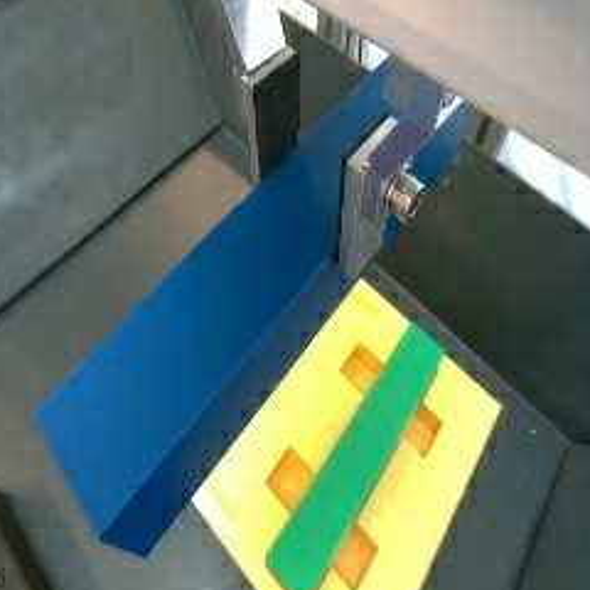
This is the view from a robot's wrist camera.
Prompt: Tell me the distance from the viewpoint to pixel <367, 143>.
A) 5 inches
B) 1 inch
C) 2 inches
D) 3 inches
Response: A) 5 inches

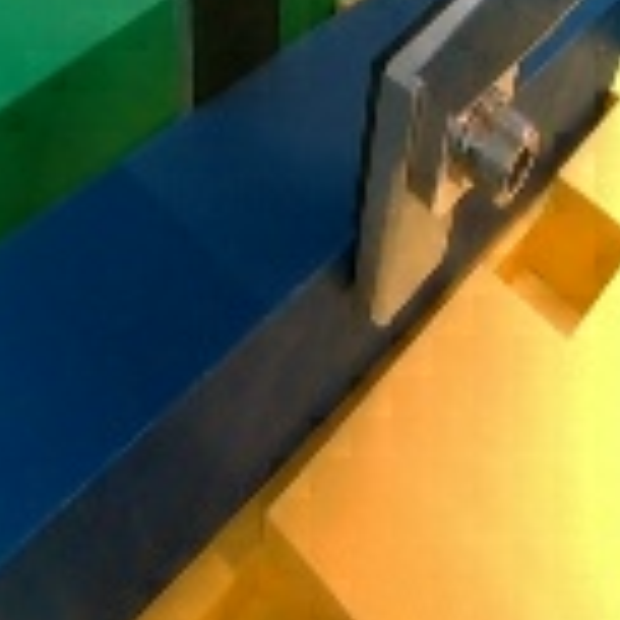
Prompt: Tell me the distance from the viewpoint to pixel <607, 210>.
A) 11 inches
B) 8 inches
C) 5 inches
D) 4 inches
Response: B) 8 inches

